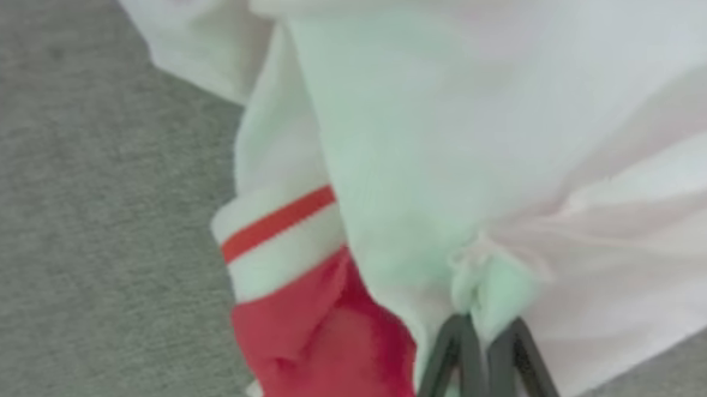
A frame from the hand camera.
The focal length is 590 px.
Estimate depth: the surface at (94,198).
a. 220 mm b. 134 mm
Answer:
b. 134 mm
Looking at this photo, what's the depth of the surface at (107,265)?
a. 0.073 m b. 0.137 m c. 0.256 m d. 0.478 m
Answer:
b. 0.137 m
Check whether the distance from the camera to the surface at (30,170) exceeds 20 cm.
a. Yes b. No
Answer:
b. No
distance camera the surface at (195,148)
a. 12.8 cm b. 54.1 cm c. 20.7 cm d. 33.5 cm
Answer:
a. 12.8 cm
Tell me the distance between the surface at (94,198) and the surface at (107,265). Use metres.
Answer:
0.015 m.
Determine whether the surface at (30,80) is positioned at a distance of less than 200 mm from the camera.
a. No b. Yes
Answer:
b. Yes
